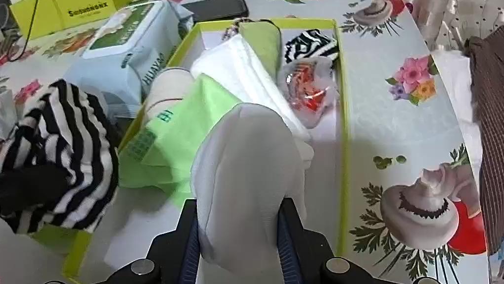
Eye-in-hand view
longest extent of the white cloth located at (246,164)	0.07 metres
breadth of the white cloth located at (246,164)	0.04 metres
distance camera to the white cloth located at (246,164)	0.11 metres
the striped cloth located at (68,131) depth value	0.12 metres
